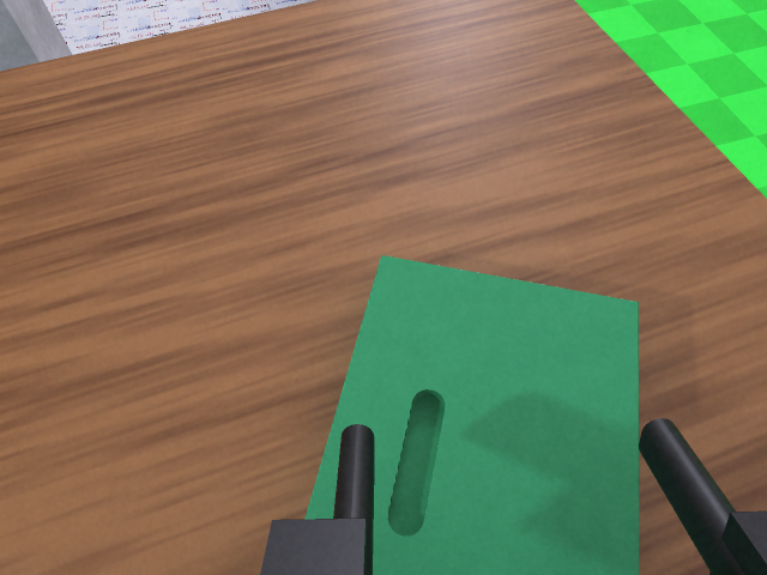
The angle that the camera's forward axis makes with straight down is 32°.
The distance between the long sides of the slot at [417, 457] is 1.1 cm.
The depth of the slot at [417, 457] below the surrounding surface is 0.5 cm.
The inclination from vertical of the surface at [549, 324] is 90°.
